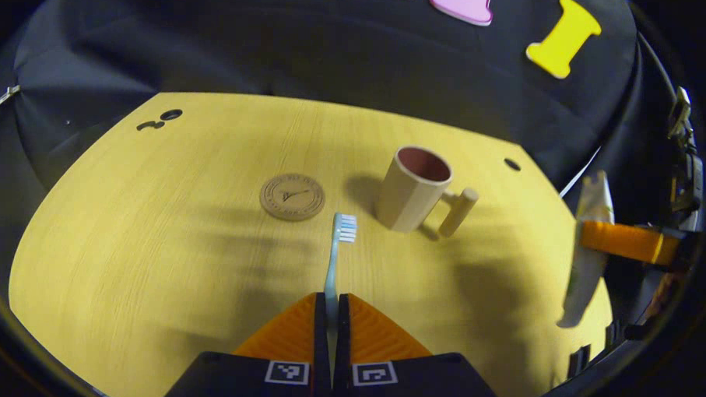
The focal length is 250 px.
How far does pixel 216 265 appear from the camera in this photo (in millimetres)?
245

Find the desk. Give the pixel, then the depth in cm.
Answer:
(149, 244), 22.9 cm

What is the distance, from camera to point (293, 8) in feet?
1.077

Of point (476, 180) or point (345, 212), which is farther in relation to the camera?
point (476, 180)

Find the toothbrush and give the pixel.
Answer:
(335,254)

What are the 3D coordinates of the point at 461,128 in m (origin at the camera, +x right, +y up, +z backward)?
(0.312, 0.221, -0.634)

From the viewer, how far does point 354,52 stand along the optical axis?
0.433 meters

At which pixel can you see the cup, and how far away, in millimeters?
(413, 188), 279 millimeters

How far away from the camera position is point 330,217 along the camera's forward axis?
1.106 ft

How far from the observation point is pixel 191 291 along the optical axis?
21.2 centimetres

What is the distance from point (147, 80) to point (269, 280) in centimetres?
63.9

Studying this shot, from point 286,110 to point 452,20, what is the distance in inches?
17.19

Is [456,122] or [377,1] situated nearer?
[377,1]

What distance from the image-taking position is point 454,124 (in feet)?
2.035

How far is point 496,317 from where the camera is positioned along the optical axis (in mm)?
265

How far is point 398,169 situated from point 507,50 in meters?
0.482

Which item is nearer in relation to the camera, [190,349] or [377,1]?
[190,349]

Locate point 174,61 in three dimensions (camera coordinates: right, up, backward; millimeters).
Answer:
(-412, 363, -387)

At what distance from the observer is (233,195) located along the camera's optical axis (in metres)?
0.322

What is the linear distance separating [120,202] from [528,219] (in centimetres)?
74.3

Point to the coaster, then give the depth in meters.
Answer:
(292, 197), 0.344 meters
